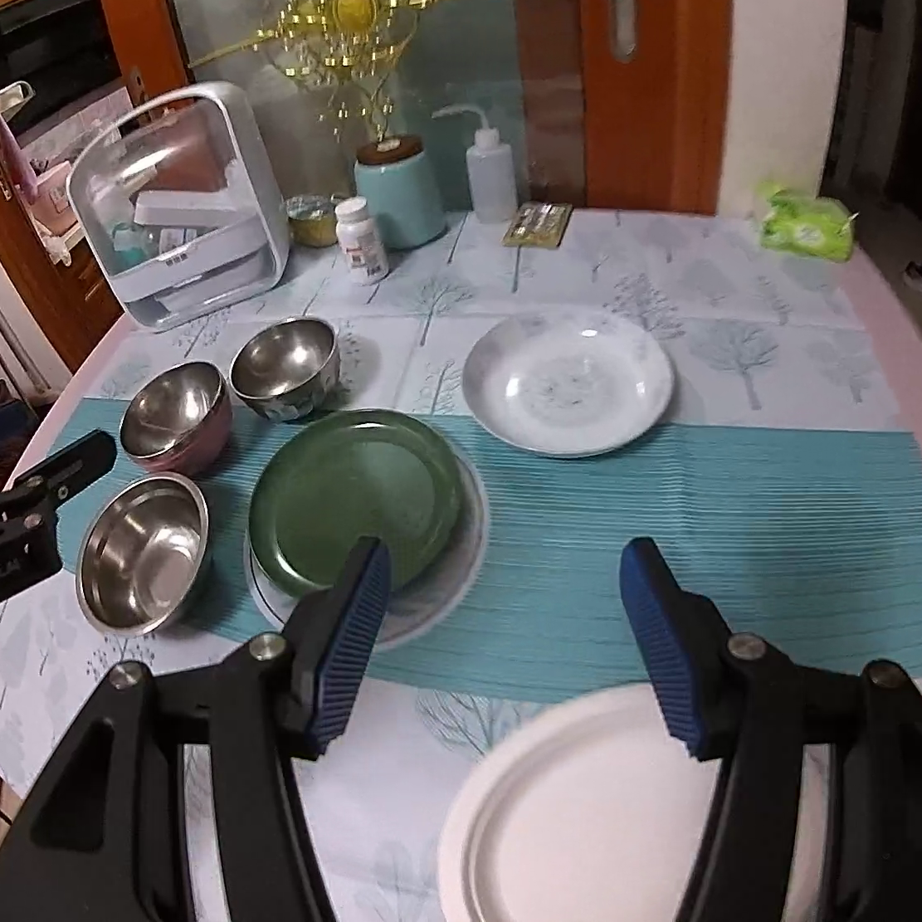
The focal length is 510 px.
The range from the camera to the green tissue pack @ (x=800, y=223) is 55.4 centimeters.
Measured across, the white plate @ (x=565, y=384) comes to 18.0 centimeters.
